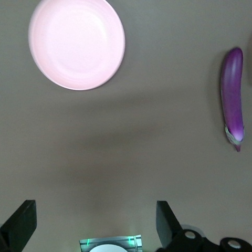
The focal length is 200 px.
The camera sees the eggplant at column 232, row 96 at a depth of 0.455 m.
